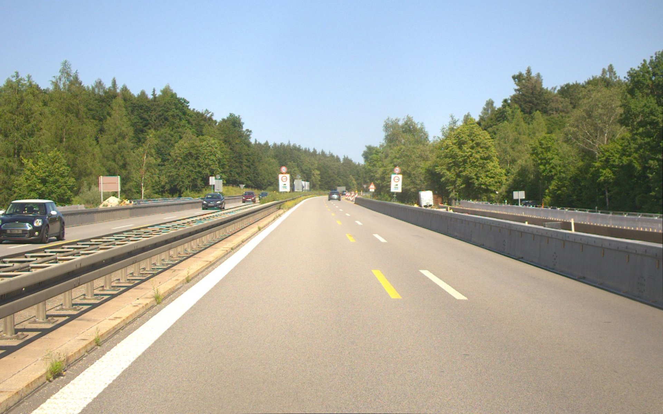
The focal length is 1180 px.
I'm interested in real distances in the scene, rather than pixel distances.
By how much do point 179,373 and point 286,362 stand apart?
104 centimetres

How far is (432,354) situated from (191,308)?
4.46 metres

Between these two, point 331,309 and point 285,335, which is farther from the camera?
point 331,309

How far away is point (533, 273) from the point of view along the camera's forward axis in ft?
70.3

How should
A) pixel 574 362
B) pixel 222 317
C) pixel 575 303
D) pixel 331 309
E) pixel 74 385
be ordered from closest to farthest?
pixel 74 385 < pixel 574 362 < pixel 222 317 < pixel 331 309 < pixel 575 303

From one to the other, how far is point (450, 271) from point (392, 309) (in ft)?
23.6

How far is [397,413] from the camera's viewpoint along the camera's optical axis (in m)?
8.00

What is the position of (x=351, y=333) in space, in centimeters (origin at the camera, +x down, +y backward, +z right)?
(133, -1213, 22)

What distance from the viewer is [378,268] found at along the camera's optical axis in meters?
22.0

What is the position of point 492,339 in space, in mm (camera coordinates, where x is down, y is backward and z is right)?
(1352, -11728, 1615)

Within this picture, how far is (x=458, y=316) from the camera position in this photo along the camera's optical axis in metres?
13.9

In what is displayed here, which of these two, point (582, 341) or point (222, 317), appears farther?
point (222, 317)

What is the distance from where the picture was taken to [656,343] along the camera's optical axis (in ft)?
38.5

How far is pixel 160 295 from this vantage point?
1511cm

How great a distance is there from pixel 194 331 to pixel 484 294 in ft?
19.8

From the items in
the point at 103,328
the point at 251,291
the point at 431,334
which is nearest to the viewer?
the point at 103,328

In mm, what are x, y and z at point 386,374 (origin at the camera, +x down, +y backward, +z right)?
(1380, -9553, 465)

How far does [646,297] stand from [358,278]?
201 inches

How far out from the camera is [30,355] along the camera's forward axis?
32.2ft

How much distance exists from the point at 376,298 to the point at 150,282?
3504mm

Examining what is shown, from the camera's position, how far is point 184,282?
56.9 ft

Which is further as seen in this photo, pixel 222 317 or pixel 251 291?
pixel 251 291

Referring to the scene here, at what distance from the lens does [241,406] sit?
8074 mm
